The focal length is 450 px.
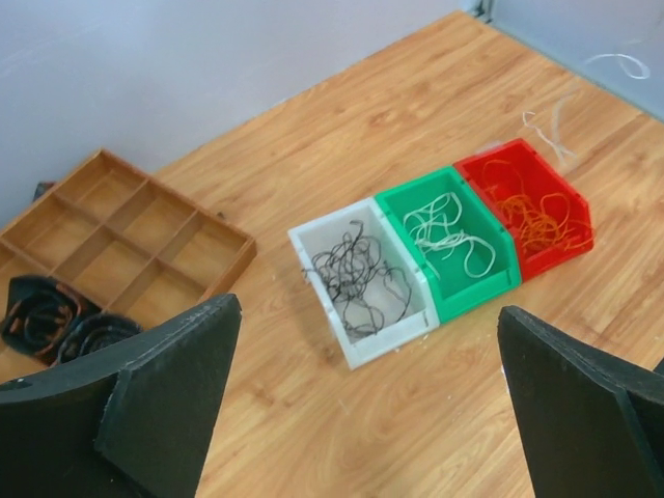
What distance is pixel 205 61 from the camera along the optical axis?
2.234 ft

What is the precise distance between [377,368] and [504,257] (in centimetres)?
20.8

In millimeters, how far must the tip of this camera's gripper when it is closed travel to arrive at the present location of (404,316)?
431

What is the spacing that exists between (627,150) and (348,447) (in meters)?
0.634

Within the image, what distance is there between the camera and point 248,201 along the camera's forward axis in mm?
699

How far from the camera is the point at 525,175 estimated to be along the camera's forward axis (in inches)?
24.19

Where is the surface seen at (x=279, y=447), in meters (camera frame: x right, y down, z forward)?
(-0.057, 0.221, 0.501)

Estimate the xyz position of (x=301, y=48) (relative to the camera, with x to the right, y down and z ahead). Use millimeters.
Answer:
(-51, -340, 767)

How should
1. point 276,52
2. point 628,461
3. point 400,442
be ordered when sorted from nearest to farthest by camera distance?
point 628,461 → point 400,442 → point 276,52

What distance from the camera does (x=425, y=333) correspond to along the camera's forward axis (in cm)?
55.6

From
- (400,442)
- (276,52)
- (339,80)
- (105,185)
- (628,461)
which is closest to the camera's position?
(628,461)

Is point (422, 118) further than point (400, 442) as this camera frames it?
Yes

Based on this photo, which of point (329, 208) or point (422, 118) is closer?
point (329, 208)

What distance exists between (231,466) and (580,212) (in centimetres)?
52.3

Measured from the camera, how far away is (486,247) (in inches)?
22.50

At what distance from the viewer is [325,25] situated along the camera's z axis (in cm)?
76.7

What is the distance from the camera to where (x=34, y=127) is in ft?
1.962

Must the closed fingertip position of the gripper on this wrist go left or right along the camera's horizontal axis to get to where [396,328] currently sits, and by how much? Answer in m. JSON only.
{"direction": "right", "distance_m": 0.065}

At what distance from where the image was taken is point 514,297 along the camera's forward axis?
22.47 inches

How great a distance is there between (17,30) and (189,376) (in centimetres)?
58.2

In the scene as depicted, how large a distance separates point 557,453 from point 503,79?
33.30 inches

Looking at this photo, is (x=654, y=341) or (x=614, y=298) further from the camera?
(x=614, y=298)

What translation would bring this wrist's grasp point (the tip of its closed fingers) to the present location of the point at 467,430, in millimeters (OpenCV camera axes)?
(141, 184, 341)

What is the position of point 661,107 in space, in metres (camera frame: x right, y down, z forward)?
(0.617, -0.266, 0.785)

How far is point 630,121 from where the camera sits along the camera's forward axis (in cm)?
72.7

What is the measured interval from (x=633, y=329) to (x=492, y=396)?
0.208 metres

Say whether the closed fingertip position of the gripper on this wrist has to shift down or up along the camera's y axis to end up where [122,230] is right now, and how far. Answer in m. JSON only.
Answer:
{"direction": "up", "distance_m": 0.045}
